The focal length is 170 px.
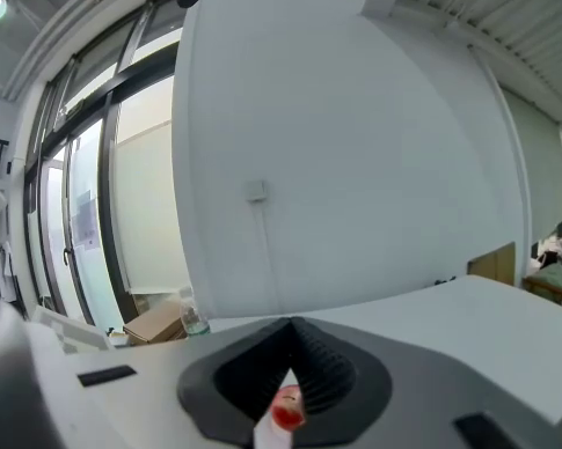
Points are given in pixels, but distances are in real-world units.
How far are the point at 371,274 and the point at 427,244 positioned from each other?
326 millimetres

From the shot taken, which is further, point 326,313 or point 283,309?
point 283,309

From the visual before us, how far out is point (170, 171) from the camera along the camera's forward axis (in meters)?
1.061

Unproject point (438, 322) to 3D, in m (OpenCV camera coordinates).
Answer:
(0.441, 0.277, 0.343)

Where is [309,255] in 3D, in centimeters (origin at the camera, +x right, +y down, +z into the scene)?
(11.9, 12.8, 71.0)

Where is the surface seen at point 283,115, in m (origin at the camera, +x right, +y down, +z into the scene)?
(0.005, -0.476, 0.693)

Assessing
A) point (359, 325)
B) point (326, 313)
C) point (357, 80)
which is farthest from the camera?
point (357, 80)

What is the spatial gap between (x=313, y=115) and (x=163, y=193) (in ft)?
3.430

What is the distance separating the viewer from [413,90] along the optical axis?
0.652m

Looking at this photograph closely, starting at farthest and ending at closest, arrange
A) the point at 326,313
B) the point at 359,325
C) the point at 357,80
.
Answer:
1. the point at 357,80
2. the point at 326,313
3. the point at 359,325

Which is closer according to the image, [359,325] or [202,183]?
[359,325]

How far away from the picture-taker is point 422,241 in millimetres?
678

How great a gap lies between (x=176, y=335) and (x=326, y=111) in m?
1.114

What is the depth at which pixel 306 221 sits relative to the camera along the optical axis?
0.706m

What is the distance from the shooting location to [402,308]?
0.476 m

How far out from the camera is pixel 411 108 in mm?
658

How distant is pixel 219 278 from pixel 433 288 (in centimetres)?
89.5

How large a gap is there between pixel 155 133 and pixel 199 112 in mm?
671

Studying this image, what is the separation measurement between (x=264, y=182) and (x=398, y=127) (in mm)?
680

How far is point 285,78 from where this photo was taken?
68.4 centimetres

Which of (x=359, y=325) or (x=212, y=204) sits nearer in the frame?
(x=359, y=325)

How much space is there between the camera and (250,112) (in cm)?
69.9

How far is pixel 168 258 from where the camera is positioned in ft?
3.582
